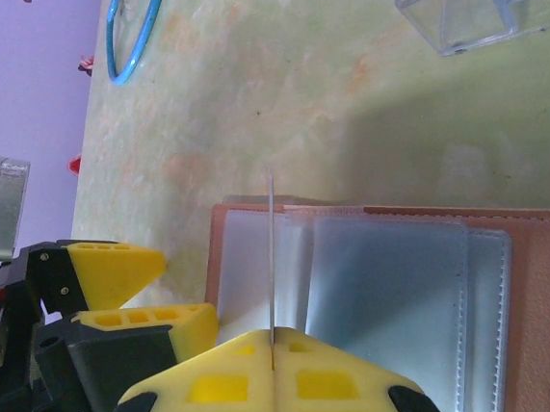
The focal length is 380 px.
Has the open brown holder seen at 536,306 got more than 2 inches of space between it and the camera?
Yes.
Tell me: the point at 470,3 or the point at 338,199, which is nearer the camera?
point at 470,3
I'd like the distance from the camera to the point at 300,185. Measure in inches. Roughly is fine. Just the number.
6
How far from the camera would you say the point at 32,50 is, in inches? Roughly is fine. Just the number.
23
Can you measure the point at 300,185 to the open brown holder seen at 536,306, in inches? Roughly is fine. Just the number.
4
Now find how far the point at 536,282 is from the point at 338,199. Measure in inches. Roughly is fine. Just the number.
3
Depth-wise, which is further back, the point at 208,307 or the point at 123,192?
point at 123,192
